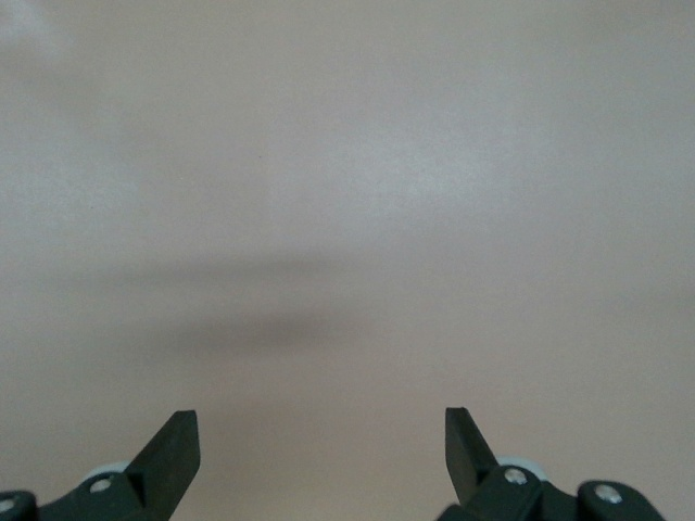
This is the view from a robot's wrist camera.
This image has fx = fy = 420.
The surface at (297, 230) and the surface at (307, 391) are 24cm apart.
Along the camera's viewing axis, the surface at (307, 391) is 62cm out.
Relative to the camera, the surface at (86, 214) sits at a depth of 59cm.
